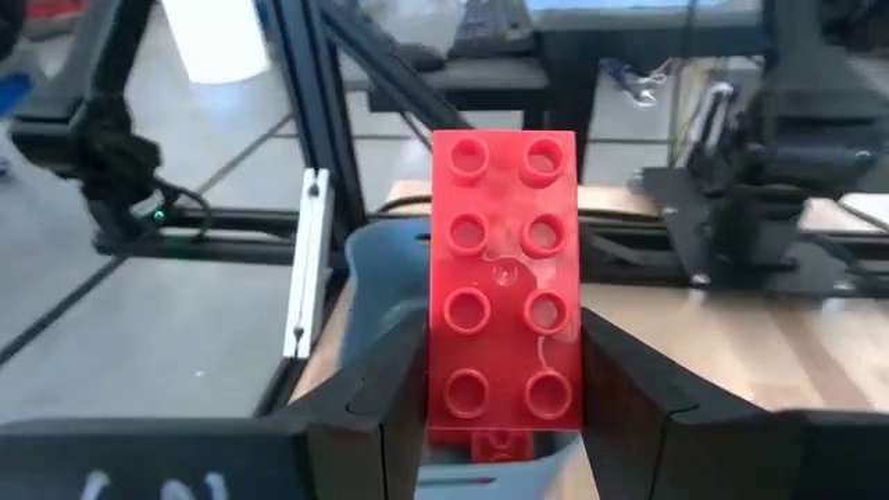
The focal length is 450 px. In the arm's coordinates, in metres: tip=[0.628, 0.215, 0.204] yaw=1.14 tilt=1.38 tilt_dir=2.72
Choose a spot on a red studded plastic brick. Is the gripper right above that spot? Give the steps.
Red studded plastic brick: at (506, 289)
Spot straight below the gripper: (494, 328)
Gap right in the picture: about 0.003 m
Gap up in the picture: about -0.004 m
Picture right, in the arm's axes = (cos(yaw), sin(yaw)) = (cos(1.14), sin(1.14)) = (0.418, 0.909)
Picture up, in the arm's axes = (-sin(yaw), cos(yaw)) = (-0.909, 0.418)
Move = gap right * picture right + gap up * picture up = 0.003 * (0.418, 0.909) + (-0.004) * (-0.909, 0.418) = (0.005, 0.001) m
New position = tip + move = (0.628, 0.215) + (0.005, 0.001) = (0.633, 0.216) m
Length of the move = sqrt(0.005^2 + 0.001^2) = 0.005 m
Lined up (within 0.02 m)? 0.005 < 0.02, so yes
